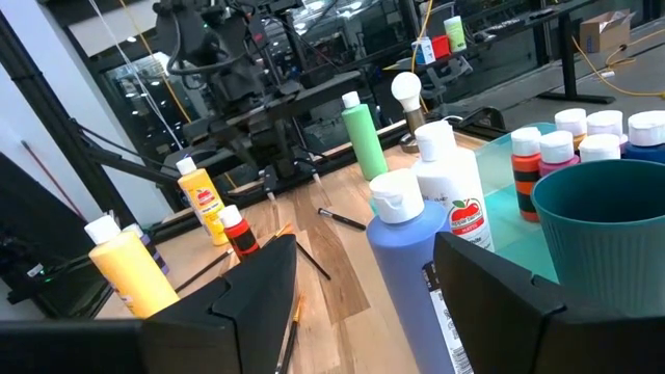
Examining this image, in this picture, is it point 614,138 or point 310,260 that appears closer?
point 614,138

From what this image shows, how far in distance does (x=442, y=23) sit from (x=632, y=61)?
1816 mm

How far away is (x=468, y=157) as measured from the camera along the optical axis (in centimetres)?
24.8

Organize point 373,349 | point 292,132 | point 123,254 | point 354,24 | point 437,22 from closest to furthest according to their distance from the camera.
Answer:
point 373,349
point 123,254
point 292,132
point 437,22
point 354,24

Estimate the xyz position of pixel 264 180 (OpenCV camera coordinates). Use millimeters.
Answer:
(-170, -19, 776)

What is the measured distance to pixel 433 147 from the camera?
24.5 cm

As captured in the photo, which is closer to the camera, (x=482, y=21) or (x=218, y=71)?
(x=218, y=71)

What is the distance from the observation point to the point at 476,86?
364.3 cm

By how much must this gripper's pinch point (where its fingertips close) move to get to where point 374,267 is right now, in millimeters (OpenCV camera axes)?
(32, 76, 290)

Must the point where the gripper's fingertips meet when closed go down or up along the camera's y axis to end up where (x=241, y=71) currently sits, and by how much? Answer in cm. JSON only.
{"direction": "up", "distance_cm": 18.8}

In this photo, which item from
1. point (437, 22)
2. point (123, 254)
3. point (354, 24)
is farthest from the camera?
point (354, 24)

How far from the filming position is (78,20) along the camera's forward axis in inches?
117.90

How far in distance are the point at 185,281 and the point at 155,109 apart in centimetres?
332.7

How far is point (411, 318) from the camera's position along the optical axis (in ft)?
0.683

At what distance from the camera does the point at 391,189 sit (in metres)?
0.188

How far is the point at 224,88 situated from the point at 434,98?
3024 millimetres

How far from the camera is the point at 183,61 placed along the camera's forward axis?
46.6 centimetres

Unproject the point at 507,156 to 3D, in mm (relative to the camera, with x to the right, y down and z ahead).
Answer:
(225, -42, 445)

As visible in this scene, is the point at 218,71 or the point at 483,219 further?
the point at 218,71

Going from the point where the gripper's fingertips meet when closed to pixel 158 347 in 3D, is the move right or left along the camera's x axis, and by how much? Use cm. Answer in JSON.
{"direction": "left", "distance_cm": 3.1}

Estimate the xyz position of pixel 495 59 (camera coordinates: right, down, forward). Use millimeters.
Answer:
(1688, -1386, 3600)

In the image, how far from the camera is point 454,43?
248.4 centimetres

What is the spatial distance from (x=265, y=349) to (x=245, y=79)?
1.553 feet

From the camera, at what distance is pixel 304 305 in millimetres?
382

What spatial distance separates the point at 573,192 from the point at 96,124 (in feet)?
11.778

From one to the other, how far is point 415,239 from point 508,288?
11.8 cm

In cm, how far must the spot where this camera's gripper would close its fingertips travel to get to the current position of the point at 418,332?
13.3
